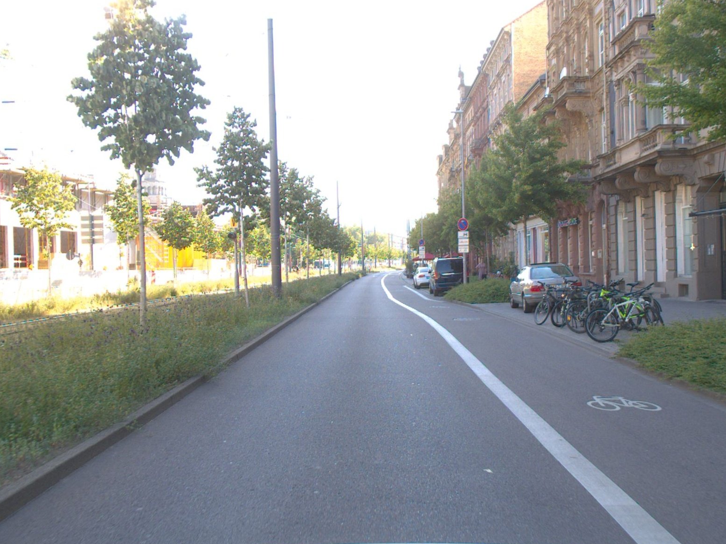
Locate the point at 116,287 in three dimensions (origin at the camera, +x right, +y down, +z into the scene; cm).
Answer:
(-1359, 80, 4201)

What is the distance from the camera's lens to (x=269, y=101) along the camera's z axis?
26576mm

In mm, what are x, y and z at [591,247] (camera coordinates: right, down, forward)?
(11771, -1232, 38472)

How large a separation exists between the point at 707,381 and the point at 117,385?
6865 millimetres

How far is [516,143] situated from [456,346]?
1821 cm

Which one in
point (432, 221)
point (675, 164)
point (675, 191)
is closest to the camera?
point (675, 164)

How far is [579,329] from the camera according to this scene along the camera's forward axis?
55.8 feet

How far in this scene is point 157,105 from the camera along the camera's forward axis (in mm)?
11172

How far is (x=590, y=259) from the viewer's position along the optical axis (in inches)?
1515

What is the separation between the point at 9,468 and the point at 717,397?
296 inches

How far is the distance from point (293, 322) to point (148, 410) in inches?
506

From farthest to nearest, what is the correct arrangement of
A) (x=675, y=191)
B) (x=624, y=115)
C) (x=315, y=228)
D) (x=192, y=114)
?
(x=315, y=228) > (x=624, y=115) > (x=675, y=191) > (x=192, y=114)

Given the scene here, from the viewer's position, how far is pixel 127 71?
11118 mm

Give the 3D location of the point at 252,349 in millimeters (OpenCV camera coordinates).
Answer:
(-1984, 1323, 13656)

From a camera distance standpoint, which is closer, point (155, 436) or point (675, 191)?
point (155, 436)

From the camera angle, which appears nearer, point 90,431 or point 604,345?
point 90,431

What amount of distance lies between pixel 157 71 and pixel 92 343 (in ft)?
14.4

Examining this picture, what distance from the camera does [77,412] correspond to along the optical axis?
268 inches

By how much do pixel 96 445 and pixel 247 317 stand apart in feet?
41.9

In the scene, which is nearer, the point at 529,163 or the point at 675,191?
the point at 675,191

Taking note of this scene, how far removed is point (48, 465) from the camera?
5.67 metres

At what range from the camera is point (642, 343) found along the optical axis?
11784mm

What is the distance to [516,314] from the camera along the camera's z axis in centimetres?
2342
